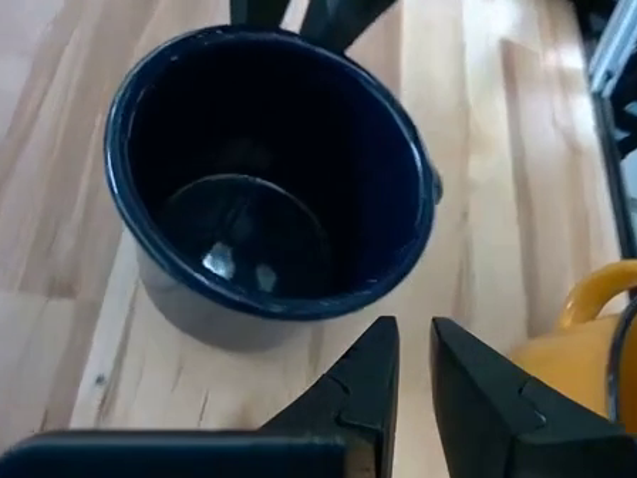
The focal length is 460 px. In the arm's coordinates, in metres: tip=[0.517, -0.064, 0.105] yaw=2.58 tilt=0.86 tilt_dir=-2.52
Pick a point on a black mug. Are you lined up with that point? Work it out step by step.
Black mug: pixel (250, 178)
Spot straight below the gripper: (298, 400)
Offset right in the picture: about -0.037 m
Offset up in the picture: about 0.088 m
Picture right, in the arm's axes = (cos(yaw), sin(yaw)) = (cos(2.58), sin(2.58)) = (-0.846, 0.533)
Picture up, in the arm's axes = (-sin(yaw), cos(yaw)) = (-0.533, -0.846)
Move = offset right * picture right + offset up * picture up = -0.037 * (-0.846, 0.533) + 0.088 * (-0.533, -0.846) = (-0.016, -0.094) m
Goal = tip + move = (0.517, -0.064) + (-0.016, -0.094) = (0.501, -0.158) m
Length of the move = sqrt((-0.016)^2 + (-0.094)^2) = 0.095 m
Lined up (within 0.02 m)? 0.095 >= 0.02, so no
